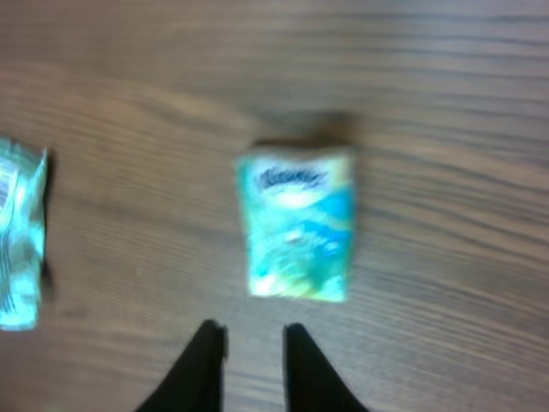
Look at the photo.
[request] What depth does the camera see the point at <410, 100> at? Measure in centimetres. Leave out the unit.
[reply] 17
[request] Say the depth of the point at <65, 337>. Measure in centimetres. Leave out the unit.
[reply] 28
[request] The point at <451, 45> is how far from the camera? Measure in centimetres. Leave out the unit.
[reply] 16
